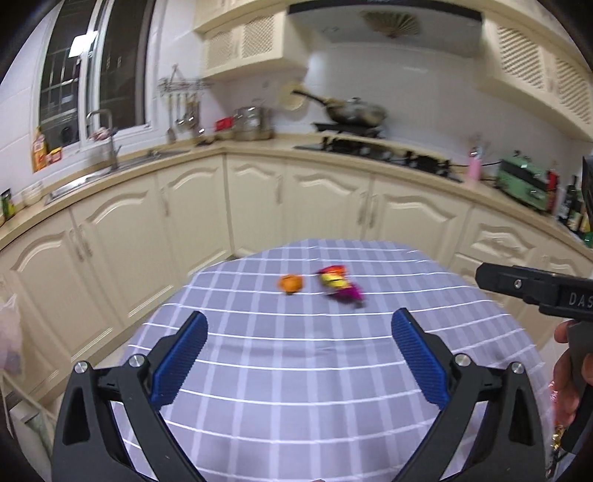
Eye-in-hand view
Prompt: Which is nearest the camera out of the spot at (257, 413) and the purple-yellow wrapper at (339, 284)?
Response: The spot at (257, 413) is closer to the camera.

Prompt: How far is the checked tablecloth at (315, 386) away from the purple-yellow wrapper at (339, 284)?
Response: My estimate is 5.2 in.

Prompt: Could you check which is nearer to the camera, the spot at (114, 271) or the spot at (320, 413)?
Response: Should be the spot at (320, 413).

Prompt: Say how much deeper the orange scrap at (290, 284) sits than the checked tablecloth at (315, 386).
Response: It's 4.5 in deeper.

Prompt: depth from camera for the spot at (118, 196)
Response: Roughly 27.8 in from the viewpoint.

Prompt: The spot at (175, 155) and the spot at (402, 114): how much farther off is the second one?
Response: Just about 5.7 in.

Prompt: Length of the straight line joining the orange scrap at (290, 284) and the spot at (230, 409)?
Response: Looks like 7.1 in.

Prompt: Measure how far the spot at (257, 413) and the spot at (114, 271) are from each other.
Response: About 38.6 in apart.

